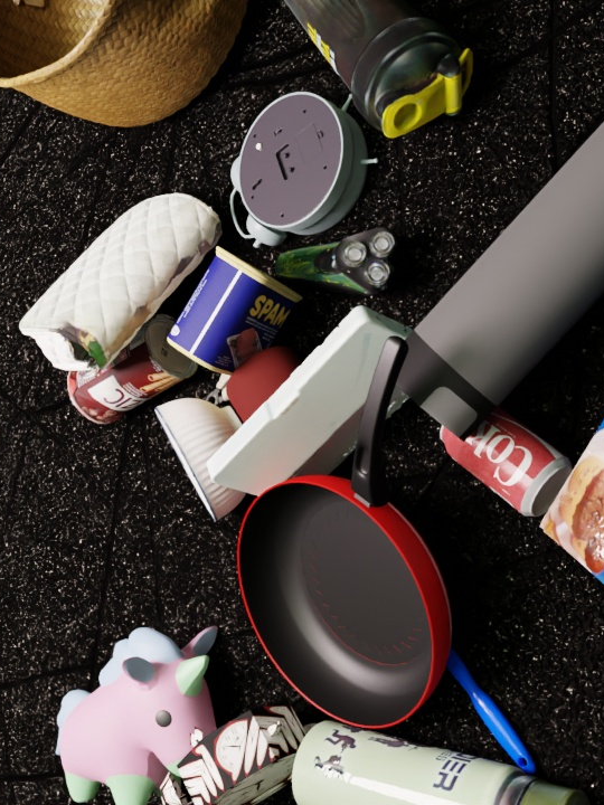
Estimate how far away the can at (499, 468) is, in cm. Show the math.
Edges: (442, 428), (547, 511)
Actual size ~ 10.1 cm
Size in pixels = sqrt((547 - 442)**2 + (511 - 428)**2) = 134 px
Focal length ~ 1030 px
Depth = focal length * actual size / size in pixels = 1030 * 10.1 / 134 = 77.6 cm
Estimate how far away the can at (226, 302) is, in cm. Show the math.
Edges: (260, 270), (203, 367)
Actual size ~ 10.0 cm
Size in pixels = sqrt((260 - 203)**2 + (367 - 270)**2) = 113 px
Depth = focal length * actual size / size in pixels = 1030 * 10.0 / 113 = 91.2 cm
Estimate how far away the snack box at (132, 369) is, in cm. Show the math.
Edges: (66, 387), (174, 323)
Actual size ~ 12.5 cm
Size in pixels = sqrt((174 - 66)**2 + (387 - 323)**2) = 126 px
Depth = focal length * actual size / size in pixels = 1030 * 12.5 / 126 = 102.2 cm
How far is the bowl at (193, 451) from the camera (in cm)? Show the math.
Edges: (172, 400), (230, 513)
Actual size ~ 11.7 cm
Size in pixels = sqrt((230 - 172)**2 + (513 - 400)**2) = 127 px
Depth = focal length * actual size / size in pixels = 1030 * 11.7 / 127 = 94.9 cm
